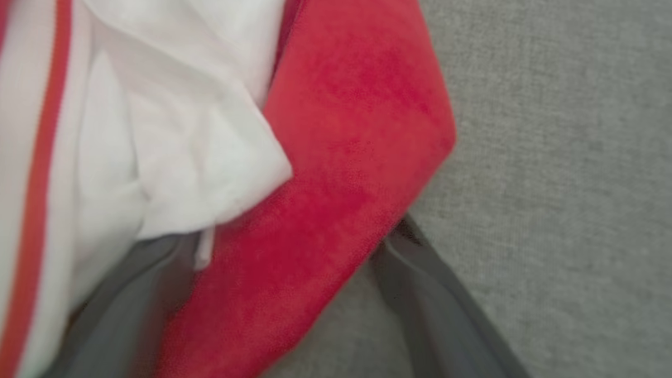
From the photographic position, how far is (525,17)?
127 mm

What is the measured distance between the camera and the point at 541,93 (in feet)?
0.380

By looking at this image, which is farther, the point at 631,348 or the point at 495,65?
the point at 495,65

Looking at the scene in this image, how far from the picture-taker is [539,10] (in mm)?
129

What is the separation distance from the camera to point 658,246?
0.329 ft

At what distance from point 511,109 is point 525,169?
0.059ft

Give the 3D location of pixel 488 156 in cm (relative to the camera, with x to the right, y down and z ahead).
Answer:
(3.9, -0.9, 10.8)

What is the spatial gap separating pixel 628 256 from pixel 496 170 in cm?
3.4

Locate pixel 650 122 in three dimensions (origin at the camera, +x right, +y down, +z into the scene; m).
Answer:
(0.083, -0.018, 0.113)

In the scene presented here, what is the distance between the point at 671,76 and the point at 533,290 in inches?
3.09

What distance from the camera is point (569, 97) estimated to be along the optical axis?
0.380 ft

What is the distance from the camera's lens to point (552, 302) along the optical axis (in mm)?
95

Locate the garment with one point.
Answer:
(345, 125)

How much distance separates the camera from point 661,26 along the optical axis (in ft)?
0.416

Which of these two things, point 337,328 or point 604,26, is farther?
point 604,26

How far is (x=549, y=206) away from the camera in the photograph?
0.339 feet

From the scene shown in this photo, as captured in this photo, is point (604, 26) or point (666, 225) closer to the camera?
point (666, 225)
